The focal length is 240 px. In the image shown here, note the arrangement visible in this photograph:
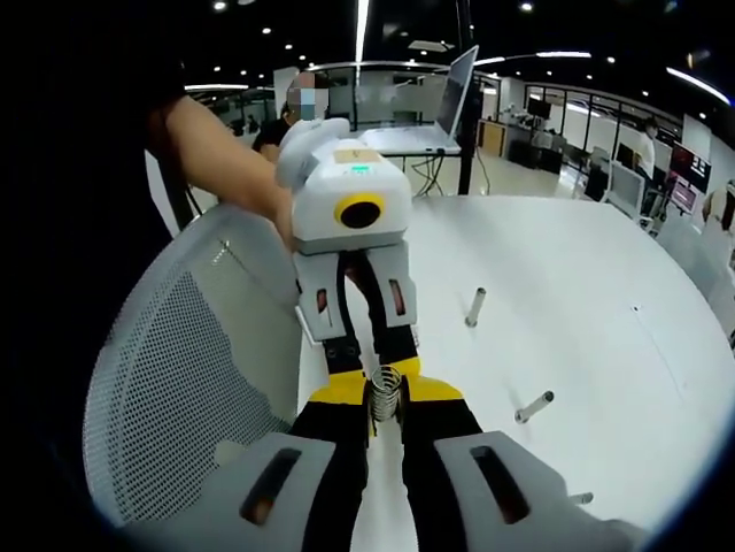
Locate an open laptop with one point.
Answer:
[442, 109]

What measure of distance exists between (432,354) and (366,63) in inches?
239.31

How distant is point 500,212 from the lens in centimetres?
55.4

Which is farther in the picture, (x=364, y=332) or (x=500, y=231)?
(x=500, y=231)

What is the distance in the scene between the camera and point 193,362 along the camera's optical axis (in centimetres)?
16.1

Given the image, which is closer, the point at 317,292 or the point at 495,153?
the point at 317,292

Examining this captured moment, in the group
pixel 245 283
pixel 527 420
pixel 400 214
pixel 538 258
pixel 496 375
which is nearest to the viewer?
pixel 400 214

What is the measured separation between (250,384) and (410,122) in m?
5.733

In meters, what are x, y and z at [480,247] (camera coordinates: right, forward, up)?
(0.195, 0.429, 0.045)

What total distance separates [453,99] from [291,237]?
526 millimetres

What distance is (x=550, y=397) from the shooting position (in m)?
0.150

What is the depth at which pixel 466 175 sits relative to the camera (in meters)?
0.682

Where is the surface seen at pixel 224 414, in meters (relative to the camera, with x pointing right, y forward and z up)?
(-0.142, 0.164, -0.133)

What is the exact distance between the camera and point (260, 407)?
202mm

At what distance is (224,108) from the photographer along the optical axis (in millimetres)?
3957

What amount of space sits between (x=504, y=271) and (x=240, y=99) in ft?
21.045

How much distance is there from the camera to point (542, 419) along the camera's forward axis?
0.589 ft

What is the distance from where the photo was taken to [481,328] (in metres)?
0.288
